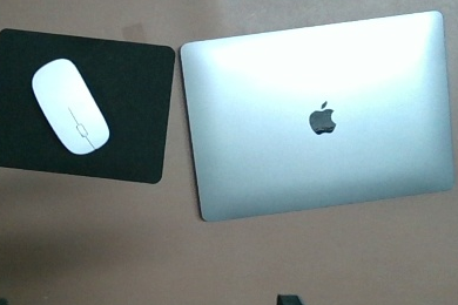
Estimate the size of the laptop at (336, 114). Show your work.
True size: about 30.1 cm
Edges: (190, 133), (447, 100)
Size in the image = sqrt((447 - 190)^2 + (133 - 100)^2) = 259 px
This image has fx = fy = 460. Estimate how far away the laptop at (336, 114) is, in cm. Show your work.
Distance = focal length * true size / size in the image = 460 * 30.1 / 259 = 53.5 cm
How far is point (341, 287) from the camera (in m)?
0.55
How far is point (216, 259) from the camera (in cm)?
54.8
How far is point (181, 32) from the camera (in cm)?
52.2
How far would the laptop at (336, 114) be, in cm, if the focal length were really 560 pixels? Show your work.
Distance = focal length * true size / size in the image = 560 * 30.1 / 259 = 65.1 cm
